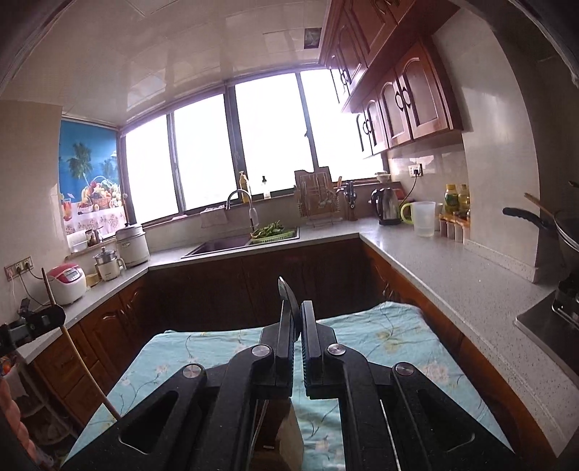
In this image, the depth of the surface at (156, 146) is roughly 175.7 centimeters.
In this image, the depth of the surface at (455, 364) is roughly 29.9 centimeters.
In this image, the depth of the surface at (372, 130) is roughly 130.2 centimeters.
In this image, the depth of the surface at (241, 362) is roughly 6.6 centimeters.
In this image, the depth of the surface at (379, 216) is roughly 127.7 centimeters.
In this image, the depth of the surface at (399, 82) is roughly 75.4 centimeters.
